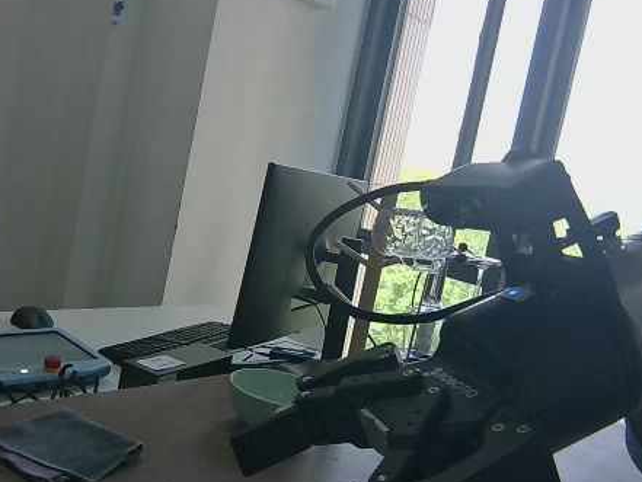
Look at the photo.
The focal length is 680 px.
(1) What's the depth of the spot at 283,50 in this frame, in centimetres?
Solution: 286.3 cm
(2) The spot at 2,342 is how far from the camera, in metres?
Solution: 1.212 m
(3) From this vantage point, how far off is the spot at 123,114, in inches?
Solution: 107.2 in
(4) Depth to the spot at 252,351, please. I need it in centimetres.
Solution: 142.7 cm
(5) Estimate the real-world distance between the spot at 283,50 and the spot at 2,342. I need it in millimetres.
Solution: 1976 mm
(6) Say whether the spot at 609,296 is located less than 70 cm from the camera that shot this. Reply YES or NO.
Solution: YES
